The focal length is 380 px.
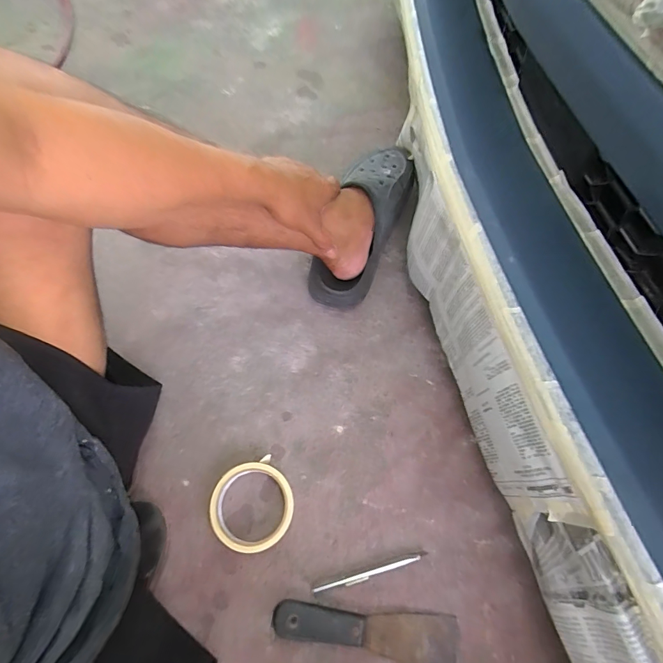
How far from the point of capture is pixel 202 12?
0.822 metres

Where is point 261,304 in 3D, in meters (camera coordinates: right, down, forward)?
(-0.102, -0.039, 0.563)

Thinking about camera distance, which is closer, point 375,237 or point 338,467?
point 338,467

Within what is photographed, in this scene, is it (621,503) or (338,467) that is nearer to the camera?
(621,503)

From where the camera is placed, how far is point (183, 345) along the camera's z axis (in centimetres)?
53.6

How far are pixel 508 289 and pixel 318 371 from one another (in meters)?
0.265

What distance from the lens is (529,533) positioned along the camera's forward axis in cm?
39.0

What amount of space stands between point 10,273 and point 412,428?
1.466 feet

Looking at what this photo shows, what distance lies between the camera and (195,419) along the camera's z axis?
49.5cm

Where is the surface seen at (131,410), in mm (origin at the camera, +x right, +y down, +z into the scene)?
(-224, 88, 431)

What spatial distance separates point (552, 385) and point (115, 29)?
1075mm

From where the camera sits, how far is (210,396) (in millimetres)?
509

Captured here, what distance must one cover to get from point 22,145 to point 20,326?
152mm

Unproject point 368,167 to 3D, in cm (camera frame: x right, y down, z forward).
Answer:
(5.7, -25.4, 59.5)

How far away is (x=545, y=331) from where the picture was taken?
1.105 ft

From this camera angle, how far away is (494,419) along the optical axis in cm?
40.5

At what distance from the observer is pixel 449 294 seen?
1.464 feet

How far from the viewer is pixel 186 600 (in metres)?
0.412

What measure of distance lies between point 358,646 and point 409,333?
0.366m

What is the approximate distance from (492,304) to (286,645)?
409 millimetres

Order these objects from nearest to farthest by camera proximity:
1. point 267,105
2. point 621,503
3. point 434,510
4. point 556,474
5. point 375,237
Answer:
point 621,503 → point 556,474 → point 434,510 → point 375,237 → point 267,105

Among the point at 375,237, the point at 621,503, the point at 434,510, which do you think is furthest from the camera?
the point at 375,237

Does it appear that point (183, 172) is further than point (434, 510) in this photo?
No
